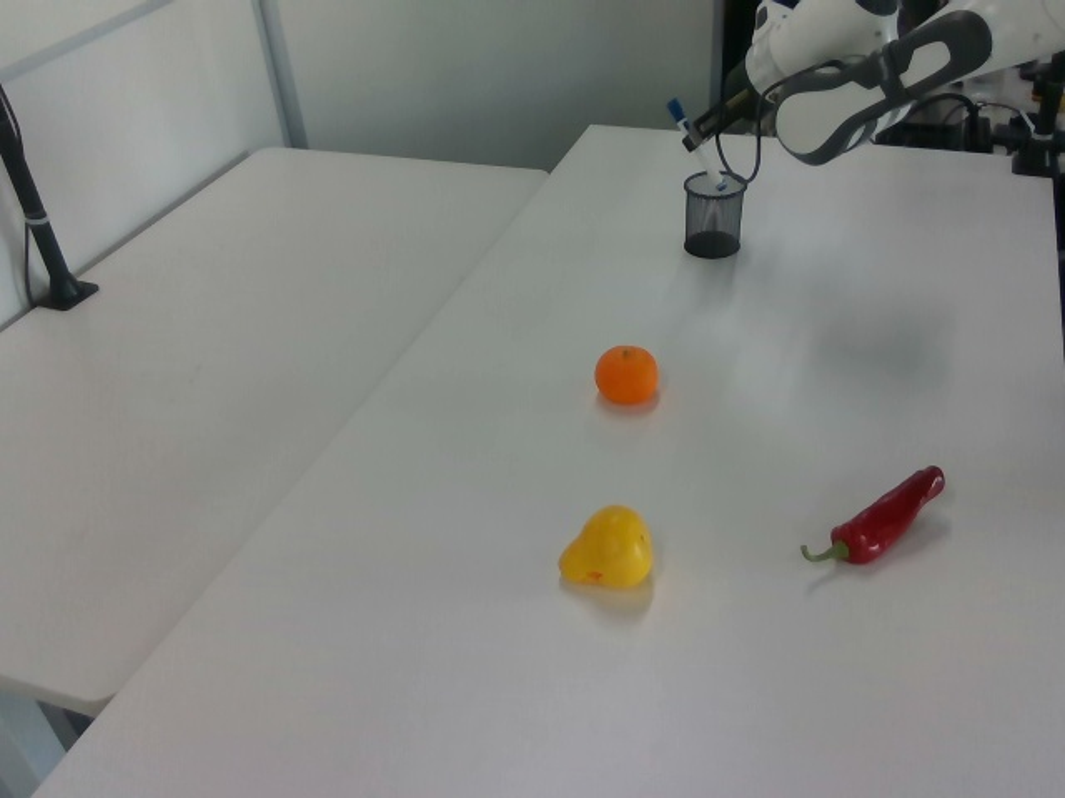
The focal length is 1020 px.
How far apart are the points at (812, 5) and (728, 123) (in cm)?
22.2
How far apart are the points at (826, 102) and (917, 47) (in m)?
0.111
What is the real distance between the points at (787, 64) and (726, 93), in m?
0.113
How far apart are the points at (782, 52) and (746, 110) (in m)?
0.106
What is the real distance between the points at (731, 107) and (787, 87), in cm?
17.5
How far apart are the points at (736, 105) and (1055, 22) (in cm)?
41.9
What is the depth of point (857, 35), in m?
1.129
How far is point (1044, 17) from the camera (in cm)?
94.2
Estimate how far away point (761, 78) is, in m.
1.234
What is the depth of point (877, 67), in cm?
103.9
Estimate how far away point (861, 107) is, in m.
1.068
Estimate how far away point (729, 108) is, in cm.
130.3
